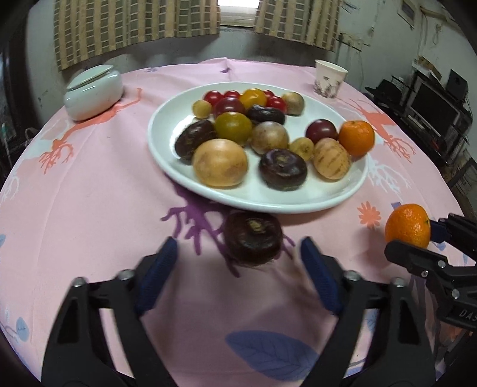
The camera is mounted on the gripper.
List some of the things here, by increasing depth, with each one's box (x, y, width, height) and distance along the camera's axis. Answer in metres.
dark brown water chestnut: [224, 212, 59, 54], 0.113 m
yellow round potato: [192, 139, 56, 48], 0.135 m
dark brown water chestnut: [175, 120, 42, 40], 0.148 m
dark brown water chestnut: [259, 149, 49, 42], 0.148 m
yellow-green tomato: [215, 112, 37, 34], 0.169 m
white oval plate: [148, 82, 220, 132], 0.203 m
red cherry tomato: [203, 90, 21, 17], 0.229 m
red cherry tomato: [266, 96, 21, 18], 0.233 m
red cherry tomato: [224, 90, 17, 9], 0.241 m
white paper cup: [314, 60, 34, 38], 0.288 m

